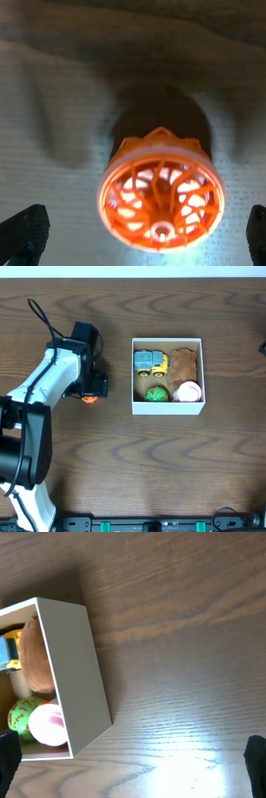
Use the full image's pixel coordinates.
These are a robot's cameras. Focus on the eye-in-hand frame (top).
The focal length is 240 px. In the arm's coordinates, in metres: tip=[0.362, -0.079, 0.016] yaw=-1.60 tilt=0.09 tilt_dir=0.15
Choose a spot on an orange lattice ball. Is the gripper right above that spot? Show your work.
Orange lattice ball: at (161, 189)
Going straight down, the gripper lands at: (141, 218)
Error right in the picture: about 0.007 m
Error up in the picture: about 0.015 m
Picture right, in the arm's axes = (cos(yaw), sin(yaw)) = (cos(-1.60), sin(-1.60)) = (-0.029, -1.000)
Picture up, in the arm's axes = (-sin(yaw), cos(yaw)) = (1.000, -0.029)
Move = error right * picture right + error up * picture up = 0.007 * (-0.029, -1.000) + 0.015 * (1.000, -0.029) = (0.015, -0.007) m
Target = tip + move = (0.362, -0.079) + (0.015, -0.007) = (0.377, -0.086) m
Distance to move = sqrt(0.015^2 + (-0.007)^2) = 0.017 m
Lined up (within 0.02 m)? 0.017 < 0.02, so yes
